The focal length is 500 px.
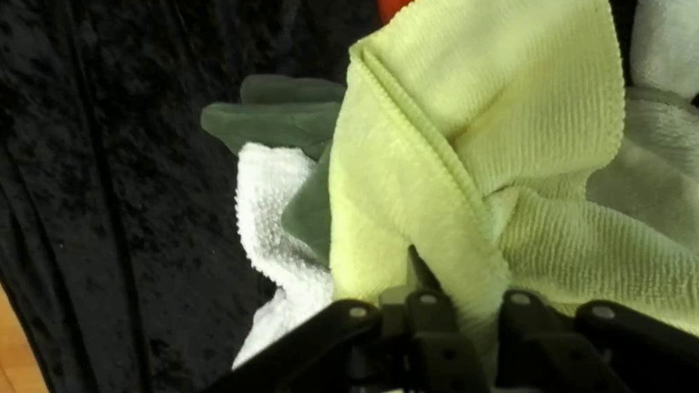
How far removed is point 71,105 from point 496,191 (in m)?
0.316

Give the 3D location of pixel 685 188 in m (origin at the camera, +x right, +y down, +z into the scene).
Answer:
(0.144, -0.003, 0.213)

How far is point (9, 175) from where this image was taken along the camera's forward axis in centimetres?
38.6

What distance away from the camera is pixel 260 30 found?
29.6cm

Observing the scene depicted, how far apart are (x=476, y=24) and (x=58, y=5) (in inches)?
11.87

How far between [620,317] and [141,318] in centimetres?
36.4

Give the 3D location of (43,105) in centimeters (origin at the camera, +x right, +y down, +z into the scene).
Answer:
(-21.7, -6.5, 35.9)

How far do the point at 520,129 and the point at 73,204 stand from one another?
34.9 centimetres

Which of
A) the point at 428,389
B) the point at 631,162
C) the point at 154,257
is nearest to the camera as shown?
the point at 428,389

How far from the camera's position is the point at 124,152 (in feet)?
1.154

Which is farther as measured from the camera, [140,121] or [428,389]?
[140,121]

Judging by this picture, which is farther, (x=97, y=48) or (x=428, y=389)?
(x=97, y=48)

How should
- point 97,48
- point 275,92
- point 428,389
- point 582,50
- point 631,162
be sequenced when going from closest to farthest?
point 428,389 < point 582,50 < point 631,162 < point 275,92 < point 97,48

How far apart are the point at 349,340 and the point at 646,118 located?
18.3 centimetres

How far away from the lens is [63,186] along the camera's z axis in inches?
14.83

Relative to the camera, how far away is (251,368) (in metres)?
0.099

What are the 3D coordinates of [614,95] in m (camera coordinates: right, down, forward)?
(0.075, -0.029, 0.141)

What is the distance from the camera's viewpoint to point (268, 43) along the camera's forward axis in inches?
11.69

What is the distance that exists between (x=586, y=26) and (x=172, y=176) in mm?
281

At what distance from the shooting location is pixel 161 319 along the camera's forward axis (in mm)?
387

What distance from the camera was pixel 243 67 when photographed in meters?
0.306

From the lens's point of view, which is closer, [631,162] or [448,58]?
[448,58]

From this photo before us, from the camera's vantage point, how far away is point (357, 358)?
11.6cm
